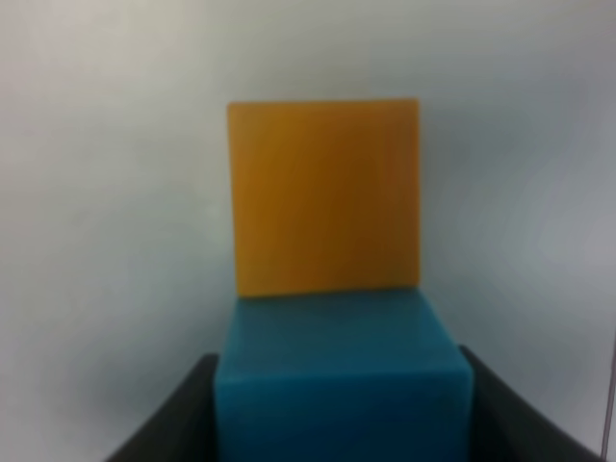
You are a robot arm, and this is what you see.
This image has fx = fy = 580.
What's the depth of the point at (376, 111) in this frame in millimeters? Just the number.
131
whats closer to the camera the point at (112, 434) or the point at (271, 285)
point at (271, 285)
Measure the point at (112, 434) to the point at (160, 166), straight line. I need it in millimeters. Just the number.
80
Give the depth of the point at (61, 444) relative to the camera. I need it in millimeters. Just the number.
168
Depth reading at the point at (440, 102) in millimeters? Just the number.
162
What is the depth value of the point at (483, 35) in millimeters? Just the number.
159
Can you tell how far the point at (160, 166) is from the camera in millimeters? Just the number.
153
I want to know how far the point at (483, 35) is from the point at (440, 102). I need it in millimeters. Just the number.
21
